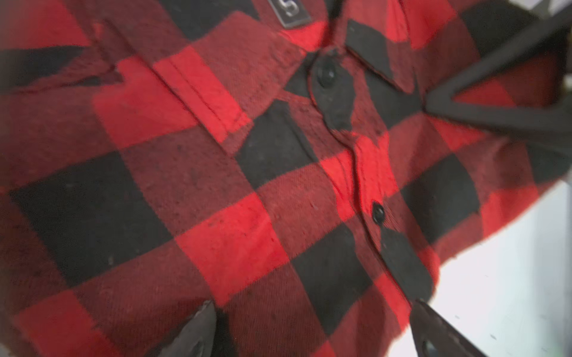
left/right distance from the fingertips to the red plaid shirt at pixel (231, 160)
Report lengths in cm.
left by 3.3 cm
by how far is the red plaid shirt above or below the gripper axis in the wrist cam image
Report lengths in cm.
up by 5.3 cm
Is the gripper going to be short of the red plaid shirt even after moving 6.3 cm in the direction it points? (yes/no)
no
